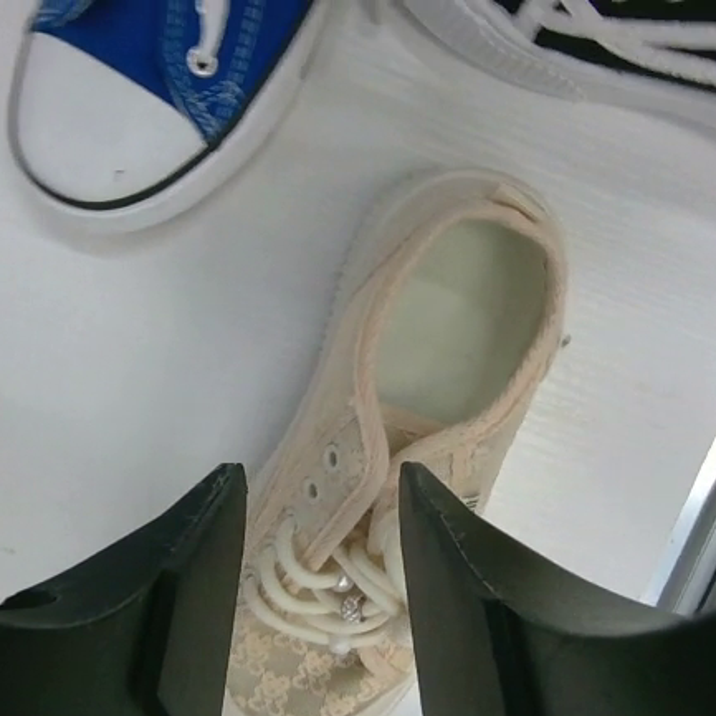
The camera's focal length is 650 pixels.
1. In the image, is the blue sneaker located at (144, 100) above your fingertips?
Yes.
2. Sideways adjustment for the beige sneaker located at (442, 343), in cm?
4.7 cm to the right.
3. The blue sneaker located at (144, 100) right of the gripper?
No.
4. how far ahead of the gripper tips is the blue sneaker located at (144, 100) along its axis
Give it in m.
Around 0.136 m.
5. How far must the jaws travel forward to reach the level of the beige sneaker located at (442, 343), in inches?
Around 3.8 in.
